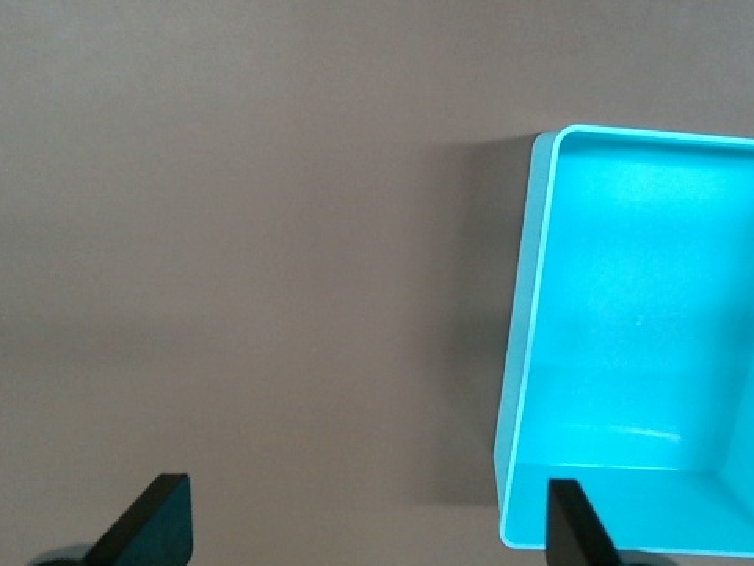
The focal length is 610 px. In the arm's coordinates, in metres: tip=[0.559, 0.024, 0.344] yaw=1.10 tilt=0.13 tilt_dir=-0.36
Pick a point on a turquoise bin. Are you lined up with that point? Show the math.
Turquoise bin: pixel (701, 272)
Going straight down, the gripper lands at: (390, 238)
Offset right in the picture ≈ 0.265 m
Offset up in the picture ≈ -0.034 m
Picture right, in the arm's axes = (cos(yaw), sin(yaw)) = (cos(1.10), sin(1.10)) = (0.454, 0.891)
Picture up, in the arm's axes = (-sin(yaw), cos(yaw)) = (-0.891, 0.454)
Move = offset right × picture right + offset up × picture up = 0.265 × (0.454, 0.891) + (-0.034) × (-0.891, 0.454) = (0.151, 0.221) m
New position = tip + move = (0.559, 0.024) + (0.151, 0.221) = (0.710, 0.245) m
Length of the move = √(0.151² + 0.221²) = 0.268 m
Lined up (within 0.02 m)? 0.268 ≥ 0.02, so no
